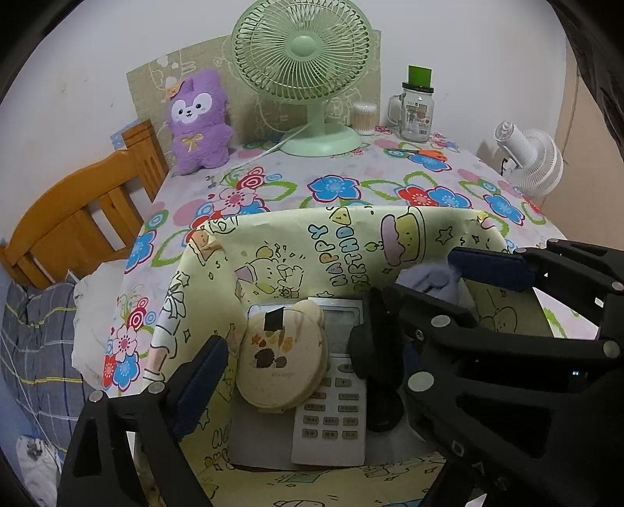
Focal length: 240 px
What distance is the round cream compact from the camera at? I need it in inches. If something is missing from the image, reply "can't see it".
5.8 inches
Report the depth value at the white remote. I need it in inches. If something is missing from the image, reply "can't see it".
5.0 inches
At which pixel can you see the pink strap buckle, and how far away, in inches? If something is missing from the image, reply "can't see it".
can't see it
